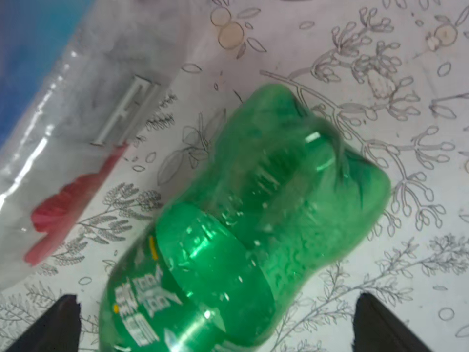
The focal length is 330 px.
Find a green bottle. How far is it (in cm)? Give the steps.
Location: (237, 248)
Opposite edges: (144, 231), (270, 335)
Size in pixels = √((270 - 144)² + (335 - 231)²) = 163 px
True size ≈ 5.4 cm
Distance from the camera = focal length · true size / size in pixels = 330 · 5.4 / 163 = 10.9 cm
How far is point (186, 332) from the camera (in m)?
0.10
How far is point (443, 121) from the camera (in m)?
0.15
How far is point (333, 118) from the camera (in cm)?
15.4
